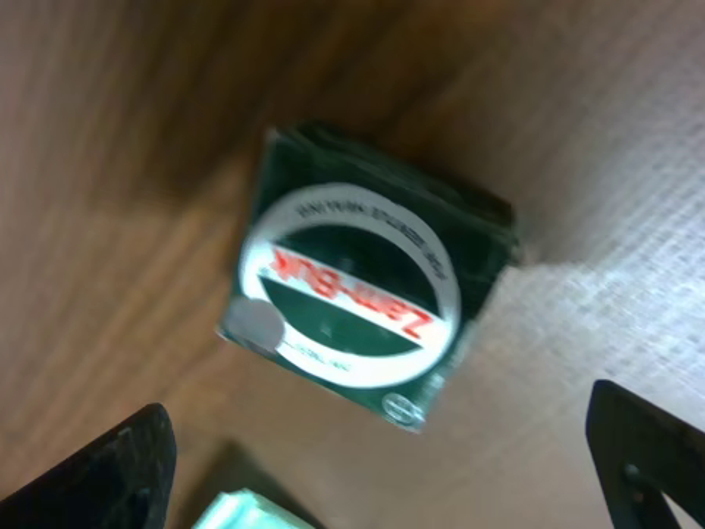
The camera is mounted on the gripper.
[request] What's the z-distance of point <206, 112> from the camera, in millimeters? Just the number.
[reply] 138
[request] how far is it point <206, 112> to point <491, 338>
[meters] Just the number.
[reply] 0.11
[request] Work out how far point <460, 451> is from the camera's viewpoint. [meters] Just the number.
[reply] 0.16
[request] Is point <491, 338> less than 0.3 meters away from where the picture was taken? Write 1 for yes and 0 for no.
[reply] 1
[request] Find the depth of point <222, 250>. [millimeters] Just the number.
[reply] 155
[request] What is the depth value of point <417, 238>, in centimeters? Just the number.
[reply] 11
